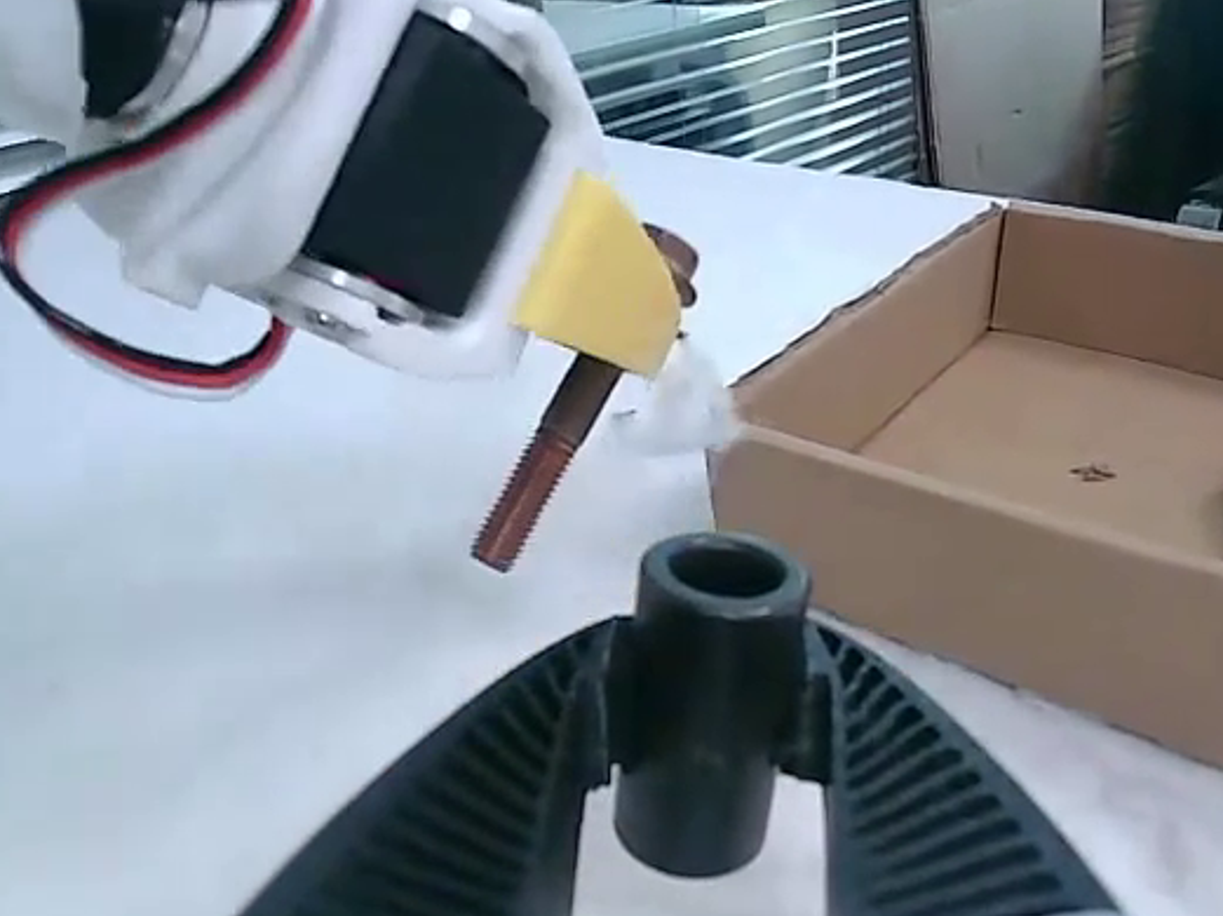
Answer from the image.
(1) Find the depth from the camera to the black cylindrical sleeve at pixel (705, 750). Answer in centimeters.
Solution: That's 11.7 centimeters.
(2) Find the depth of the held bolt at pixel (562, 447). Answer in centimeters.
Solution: That's 19.0 centimeters.
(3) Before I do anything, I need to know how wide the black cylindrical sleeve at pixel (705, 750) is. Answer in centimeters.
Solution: About 2.0 centimeters, judging by the image.
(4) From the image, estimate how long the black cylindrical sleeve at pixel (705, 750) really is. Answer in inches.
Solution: Probably 1.6 inches.
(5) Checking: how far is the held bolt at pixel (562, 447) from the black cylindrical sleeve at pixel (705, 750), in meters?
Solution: Estimated: 0.086 meters.
